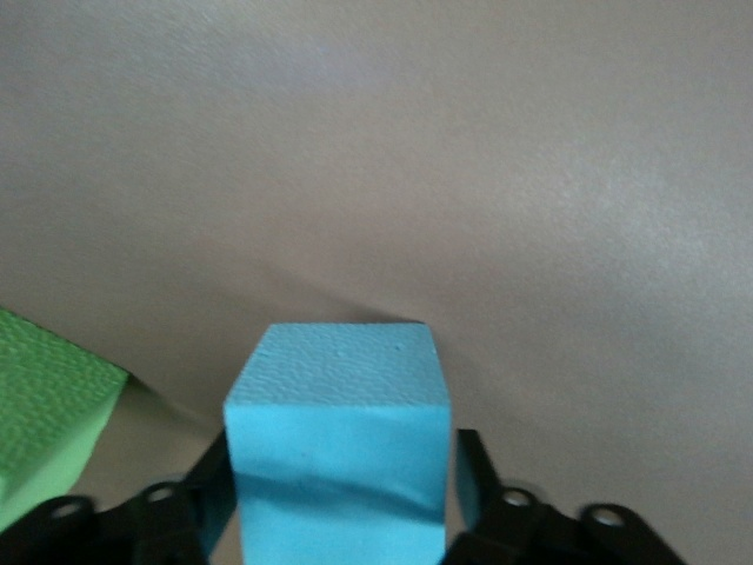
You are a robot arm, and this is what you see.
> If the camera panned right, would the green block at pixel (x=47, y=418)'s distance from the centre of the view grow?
yes
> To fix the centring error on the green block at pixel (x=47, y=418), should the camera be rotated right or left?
left
